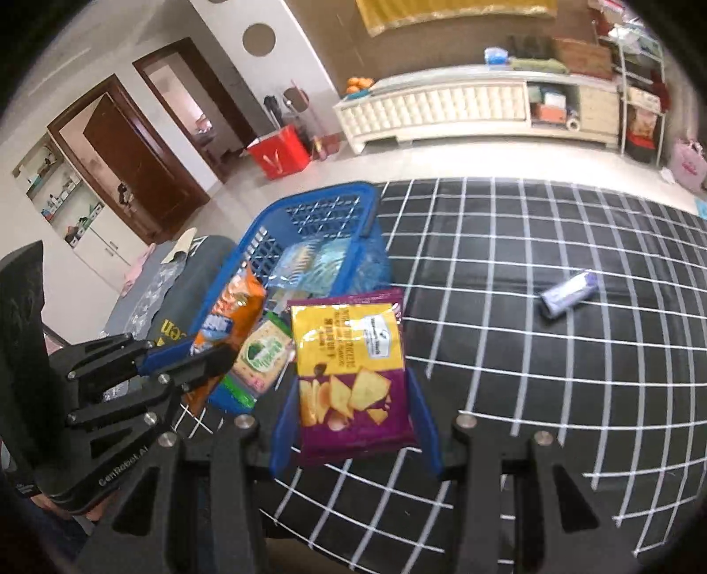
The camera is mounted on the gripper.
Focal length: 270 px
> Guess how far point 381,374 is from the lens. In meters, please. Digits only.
0.109
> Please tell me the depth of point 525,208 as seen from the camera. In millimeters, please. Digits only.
327
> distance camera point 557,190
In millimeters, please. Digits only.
318
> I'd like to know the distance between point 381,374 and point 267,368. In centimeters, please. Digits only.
20.1
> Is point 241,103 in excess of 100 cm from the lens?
Yep
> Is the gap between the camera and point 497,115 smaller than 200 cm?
Yep
